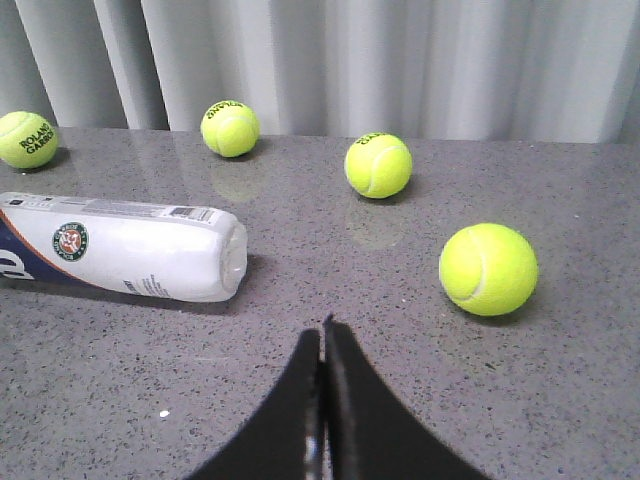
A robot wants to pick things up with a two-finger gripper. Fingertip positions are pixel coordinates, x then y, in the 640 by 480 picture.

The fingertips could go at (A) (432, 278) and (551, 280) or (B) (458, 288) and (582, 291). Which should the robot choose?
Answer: A

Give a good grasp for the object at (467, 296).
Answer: [[430, 269], [548, 278]]

